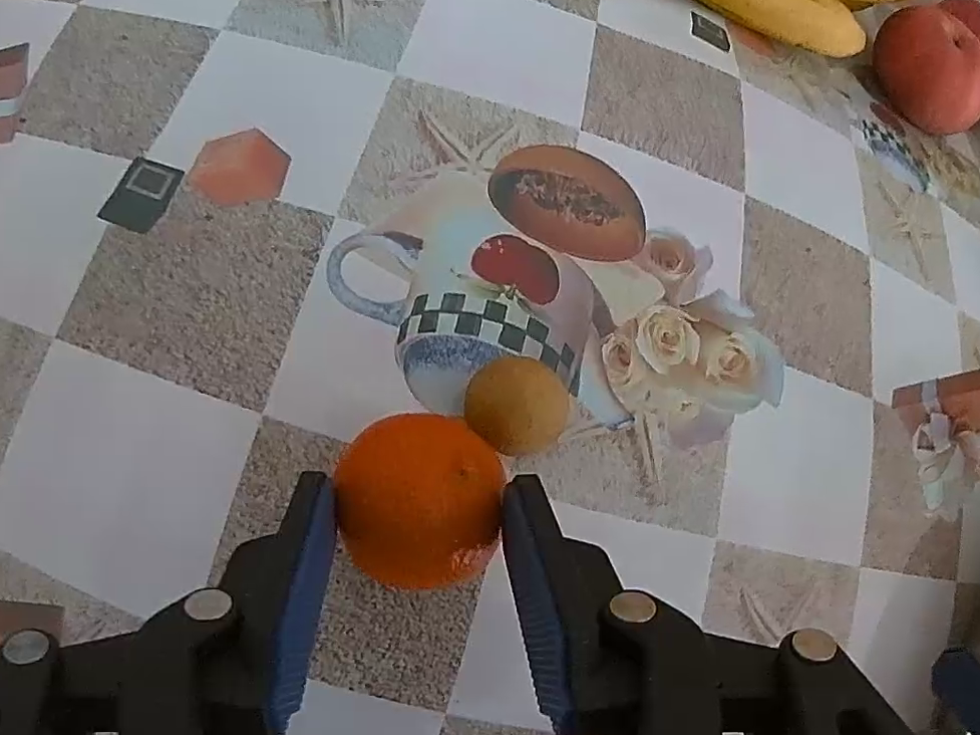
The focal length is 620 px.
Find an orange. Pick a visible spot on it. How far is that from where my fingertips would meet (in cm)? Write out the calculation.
Where the fingertips would meet: pixel (410, 487), depth ~ 13.1 cm
Orange: pixel (420, 482), depth ~ 12.1 cm
Forward = object depth - fingertip depth = 12.1 - 13.1 = -1.0 cm
Right of the fingertips ~ 0.2 cm
Down from the fingertips ~ -0.4 cm
Total distance = sqrt(forward**2 + right**2 + down**2) = sqrt((-1.0)**2 + 0.2**2 + (-0.4)**2) = 1.1 cm
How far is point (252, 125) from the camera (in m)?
0.19
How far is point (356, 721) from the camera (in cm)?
13.0
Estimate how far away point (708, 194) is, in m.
0.20
